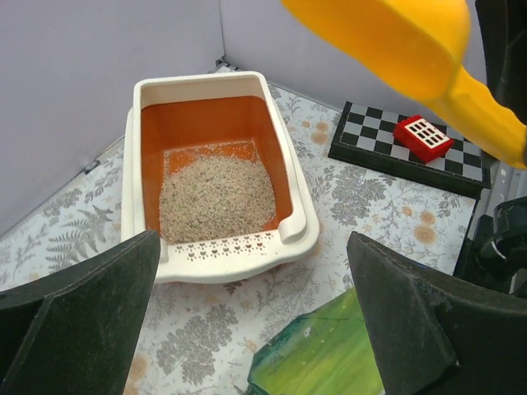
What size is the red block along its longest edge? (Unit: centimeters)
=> 10.6
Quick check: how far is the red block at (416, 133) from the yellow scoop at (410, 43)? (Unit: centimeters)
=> 56.0
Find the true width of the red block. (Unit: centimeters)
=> 6.9
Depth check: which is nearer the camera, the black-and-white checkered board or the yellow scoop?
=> yellow scoop
